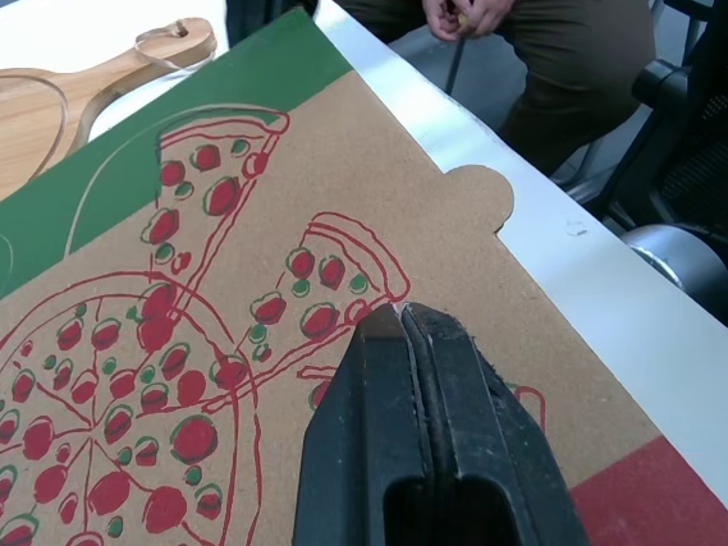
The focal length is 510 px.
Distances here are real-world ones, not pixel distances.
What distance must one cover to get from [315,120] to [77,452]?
0.351ft

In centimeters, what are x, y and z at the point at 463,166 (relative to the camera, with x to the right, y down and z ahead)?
(2.4, -2.5, 12.1)

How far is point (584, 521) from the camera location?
0.261 feet

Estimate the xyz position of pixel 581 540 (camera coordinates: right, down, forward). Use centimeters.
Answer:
(2.4, 2.9, 5.4)

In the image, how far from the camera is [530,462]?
62 mm

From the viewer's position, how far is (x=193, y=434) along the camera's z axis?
111 millimetres

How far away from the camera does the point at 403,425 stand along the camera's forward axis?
0.063m

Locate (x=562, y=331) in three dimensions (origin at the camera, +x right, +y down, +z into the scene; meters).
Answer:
(0.037, 0.011, 0.095)

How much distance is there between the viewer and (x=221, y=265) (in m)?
0.132

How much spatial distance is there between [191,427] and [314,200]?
0.207 ft

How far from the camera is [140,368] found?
0.125 m

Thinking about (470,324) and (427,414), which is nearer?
(427,414)

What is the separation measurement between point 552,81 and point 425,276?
2.414 feet

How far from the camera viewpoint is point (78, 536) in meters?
0.108

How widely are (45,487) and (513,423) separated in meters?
0.112

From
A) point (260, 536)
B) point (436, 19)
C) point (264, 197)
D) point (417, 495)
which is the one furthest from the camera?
point (436, 19)

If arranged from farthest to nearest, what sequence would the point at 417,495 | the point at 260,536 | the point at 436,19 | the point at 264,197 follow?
the point at 436,19, the point at 264,197, the point at 260,536, the point at 417,495

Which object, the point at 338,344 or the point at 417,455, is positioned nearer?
the point at 417,455

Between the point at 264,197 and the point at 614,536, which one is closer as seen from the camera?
the point at 614,536

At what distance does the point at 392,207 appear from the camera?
12.2 centimetres

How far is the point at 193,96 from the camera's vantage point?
0.565 ft

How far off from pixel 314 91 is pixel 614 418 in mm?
120

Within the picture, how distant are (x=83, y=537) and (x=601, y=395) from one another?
0.363 ft
